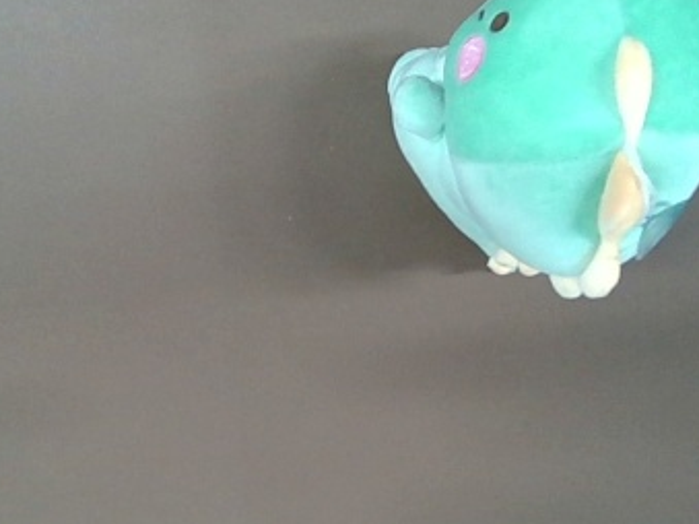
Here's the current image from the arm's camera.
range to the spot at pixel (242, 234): 46.9cm.
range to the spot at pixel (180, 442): 49.8cm.
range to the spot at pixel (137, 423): 49.3cm.
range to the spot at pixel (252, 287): 47.7cm.
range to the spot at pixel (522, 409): 50.4cm.
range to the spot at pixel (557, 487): 51.8cm.
